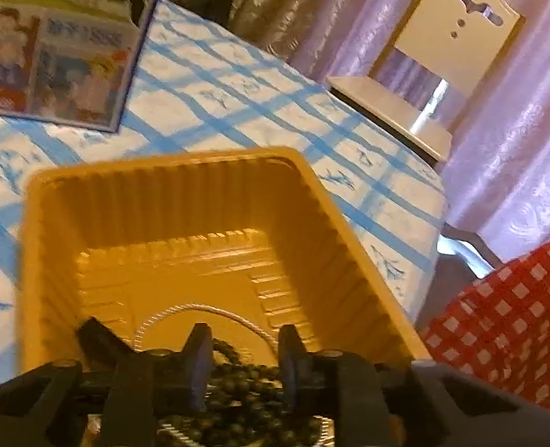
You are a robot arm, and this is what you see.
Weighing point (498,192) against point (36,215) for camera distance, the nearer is point (36,215).
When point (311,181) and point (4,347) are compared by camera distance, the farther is point (311,181).
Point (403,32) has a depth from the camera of 140 cm.
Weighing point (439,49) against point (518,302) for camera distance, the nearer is point (518,302).
